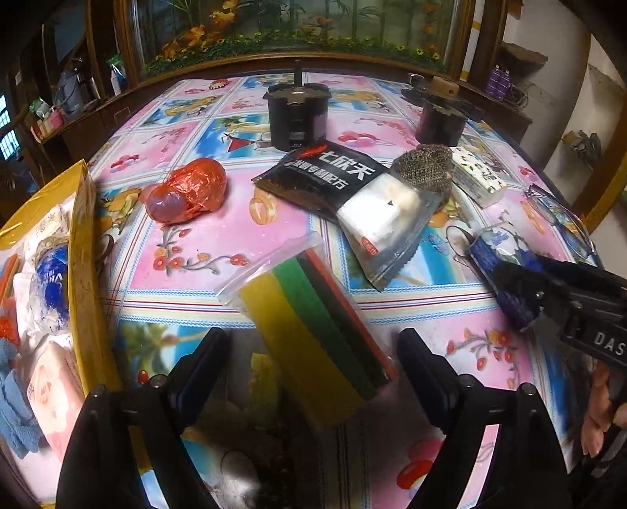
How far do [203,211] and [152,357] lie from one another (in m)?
0.115

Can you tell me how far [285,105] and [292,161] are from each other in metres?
0.063

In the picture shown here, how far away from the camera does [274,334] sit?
107 millimetres

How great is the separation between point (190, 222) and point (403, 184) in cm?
15.4

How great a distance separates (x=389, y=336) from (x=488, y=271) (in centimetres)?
8.8

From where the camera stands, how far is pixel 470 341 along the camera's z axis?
0.121 metres

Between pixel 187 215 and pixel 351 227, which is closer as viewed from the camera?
pixel 351 227

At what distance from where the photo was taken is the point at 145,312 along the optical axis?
0.405ft

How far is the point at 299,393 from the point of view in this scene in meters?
0.100

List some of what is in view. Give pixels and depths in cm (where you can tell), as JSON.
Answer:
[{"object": "sponge pack", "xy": [313, 345], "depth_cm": 10.3}, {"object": "yellow tray", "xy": [84, 274]}, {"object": "tabletop", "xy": [274, 219], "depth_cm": 16.9}, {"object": "black snack bag", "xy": [345, 195], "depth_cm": 13.6}, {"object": "pink packet", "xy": [54, 387]}]

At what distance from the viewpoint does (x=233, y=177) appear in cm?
19.7

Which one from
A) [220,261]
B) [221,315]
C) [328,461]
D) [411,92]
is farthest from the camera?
[411,92]

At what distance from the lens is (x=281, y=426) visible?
96 mm

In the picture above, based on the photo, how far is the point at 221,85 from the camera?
401mm

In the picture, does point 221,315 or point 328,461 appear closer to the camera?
point 328,461

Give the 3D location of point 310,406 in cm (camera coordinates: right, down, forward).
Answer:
(-0.1, 6.5, 9.7)

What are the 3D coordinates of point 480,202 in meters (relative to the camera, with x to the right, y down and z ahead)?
(0.163, -0.060, 0.188)

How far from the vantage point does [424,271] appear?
0.149m
